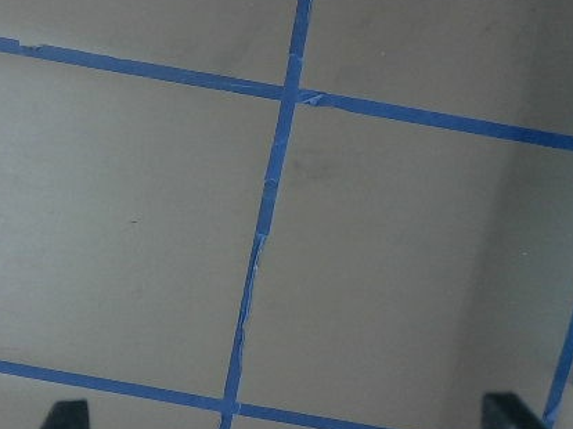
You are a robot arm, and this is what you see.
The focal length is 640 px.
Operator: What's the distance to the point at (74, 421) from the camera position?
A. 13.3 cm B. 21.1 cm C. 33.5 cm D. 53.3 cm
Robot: A.
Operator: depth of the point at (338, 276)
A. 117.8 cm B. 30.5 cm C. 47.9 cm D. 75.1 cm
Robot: C.
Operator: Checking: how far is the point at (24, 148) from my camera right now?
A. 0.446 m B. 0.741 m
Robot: A.
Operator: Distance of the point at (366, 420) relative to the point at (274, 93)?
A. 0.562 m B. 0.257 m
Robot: B.
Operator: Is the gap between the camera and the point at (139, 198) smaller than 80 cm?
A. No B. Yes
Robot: B.
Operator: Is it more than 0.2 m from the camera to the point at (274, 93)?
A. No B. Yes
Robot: B.
